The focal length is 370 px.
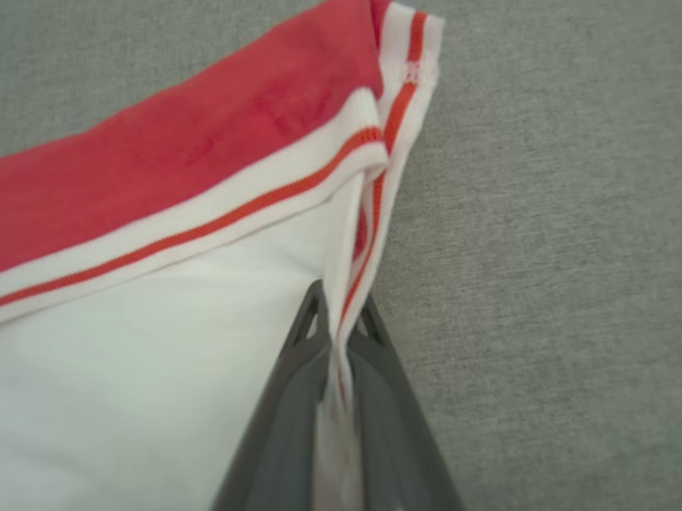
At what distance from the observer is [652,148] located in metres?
0.123

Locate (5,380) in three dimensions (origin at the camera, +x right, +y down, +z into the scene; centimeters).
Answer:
(-11.1, 4.1, 11.5)

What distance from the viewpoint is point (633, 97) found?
0.128 m

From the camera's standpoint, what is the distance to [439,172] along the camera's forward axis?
0.122 m

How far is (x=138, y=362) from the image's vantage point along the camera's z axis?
11.0cm

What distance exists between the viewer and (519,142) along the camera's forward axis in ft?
0.407

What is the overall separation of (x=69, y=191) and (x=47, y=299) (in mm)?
39

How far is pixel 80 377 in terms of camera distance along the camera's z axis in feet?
0.364

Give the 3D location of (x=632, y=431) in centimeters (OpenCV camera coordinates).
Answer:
(8.1, 4.9, 10.4)

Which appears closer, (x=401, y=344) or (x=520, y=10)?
(x=401, y=344)

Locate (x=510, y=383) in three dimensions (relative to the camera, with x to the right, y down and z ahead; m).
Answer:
(0.048, 0.036, 0.107)

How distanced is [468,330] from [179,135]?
0.368 ft

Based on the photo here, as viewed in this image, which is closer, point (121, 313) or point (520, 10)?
point (121, 313)

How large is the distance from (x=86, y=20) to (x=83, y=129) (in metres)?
0.053

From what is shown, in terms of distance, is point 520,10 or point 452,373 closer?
point 452,373

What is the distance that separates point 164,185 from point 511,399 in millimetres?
127

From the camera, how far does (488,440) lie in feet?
0.342

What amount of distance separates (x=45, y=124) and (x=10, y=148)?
1.6cm

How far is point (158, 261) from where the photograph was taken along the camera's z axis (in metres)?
0.116

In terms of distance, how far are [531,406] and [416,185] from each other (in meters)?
0.072

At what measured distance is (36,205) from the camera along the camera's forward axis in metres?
0.126
